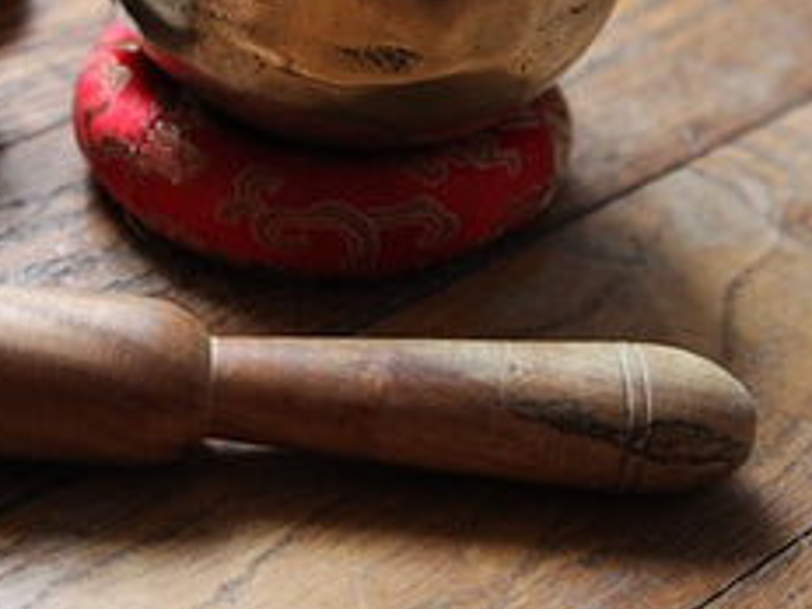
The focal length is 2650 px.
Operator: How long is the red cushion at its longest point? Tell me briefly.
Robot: About 8.5 centimeters.
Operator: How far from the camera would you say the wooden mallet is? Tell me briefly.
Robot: 42.8 centimeters.
